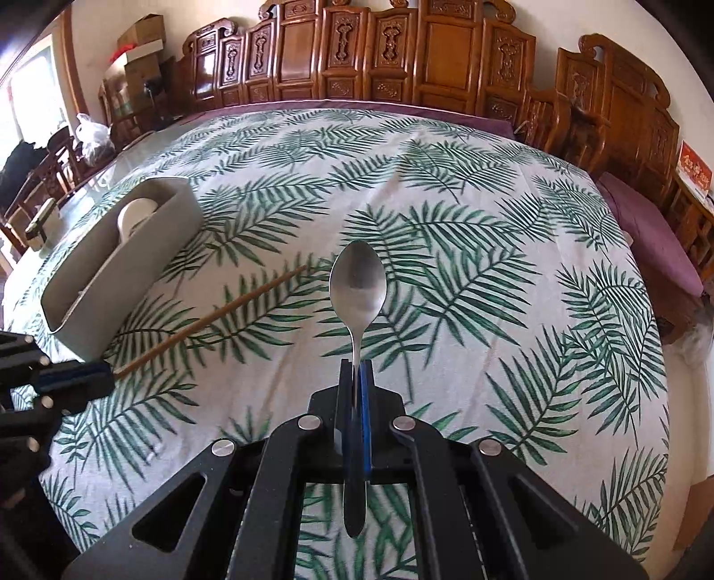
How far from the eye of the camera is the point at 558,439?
0.124 m

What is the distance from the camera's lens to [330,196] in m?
0.275

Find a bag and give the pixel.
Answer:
[94,134]

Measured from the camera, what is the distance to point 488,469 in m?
0.057

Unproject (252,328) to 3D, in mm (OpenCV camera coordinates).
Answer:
(-72, 19, 182)

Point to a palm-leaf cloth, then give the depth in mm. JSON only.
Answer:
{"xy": [446, 223], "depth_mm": 244}

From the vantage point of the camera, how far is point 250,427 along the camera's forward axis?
5.58 inches

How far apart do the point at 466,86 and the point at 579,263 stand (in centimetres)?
101.2

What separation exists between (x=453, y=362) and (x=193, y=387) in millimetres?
172

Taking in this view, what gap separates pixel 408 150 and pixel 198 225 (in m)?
0.293

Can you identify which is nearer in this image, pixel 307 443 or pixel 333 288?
pixel 307 443

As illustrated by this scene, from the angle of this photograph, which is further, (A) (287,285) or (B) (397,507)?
(A) (287,285)

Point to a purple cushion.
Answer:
(652, 237)

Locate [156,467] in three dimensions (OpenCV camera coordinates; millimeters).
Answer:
(-130, 109, 119)

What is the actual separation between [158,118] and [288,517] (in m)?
2.102

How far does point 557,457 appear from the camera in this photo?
0.384 feet

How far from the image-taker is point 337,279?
137 millimetres

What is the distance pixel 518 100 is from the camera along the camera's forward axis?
2.354ft

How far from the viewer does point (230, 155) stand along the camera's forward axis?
14.65 inches

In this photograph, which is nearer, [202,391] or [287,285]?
[202,391]

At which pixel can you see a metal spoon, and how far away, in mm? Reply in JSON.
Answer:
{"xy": [357, 286], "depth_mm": 138}
